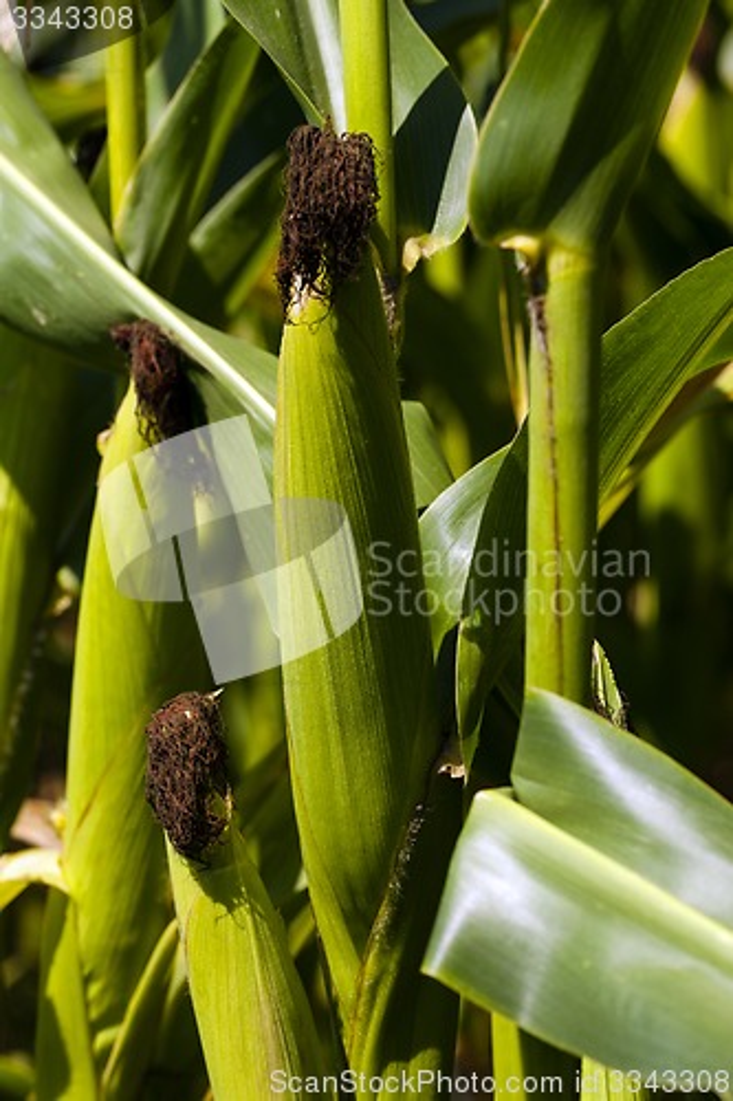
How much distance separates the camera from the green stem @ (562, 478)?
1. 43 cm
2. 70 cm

2.

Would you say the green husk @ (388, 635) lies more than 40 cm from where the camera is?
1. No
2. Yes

2.

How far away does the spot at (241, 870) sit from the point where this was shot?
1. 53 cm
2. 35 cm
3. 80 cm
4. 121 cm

3.

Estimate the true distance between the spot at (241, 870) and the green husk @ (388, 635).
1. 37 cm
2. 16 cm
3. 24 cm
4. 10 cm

4.

